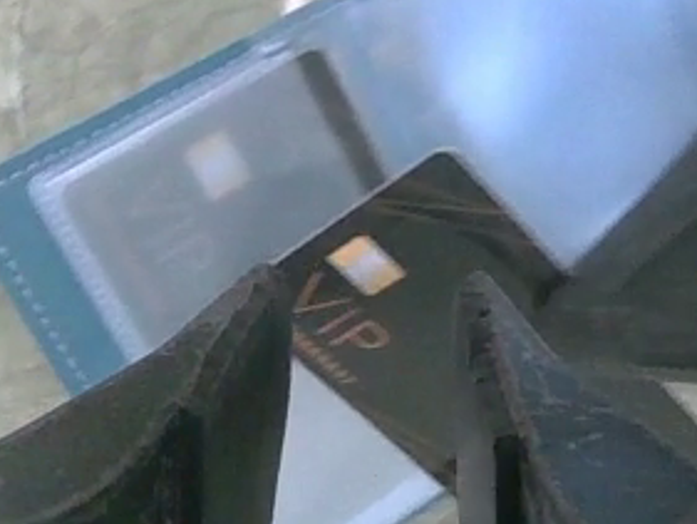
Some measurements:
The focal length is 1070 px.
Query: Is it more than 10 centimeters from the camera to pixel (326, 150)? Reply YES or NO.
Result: YES
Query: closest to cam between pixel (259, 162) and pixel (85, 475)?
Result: Pixel (85, 475)
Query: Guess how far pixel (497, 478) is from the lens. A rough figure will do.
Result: 8 centimeters
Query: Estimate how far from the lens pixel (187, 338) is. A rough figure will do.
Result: 12 centimeters
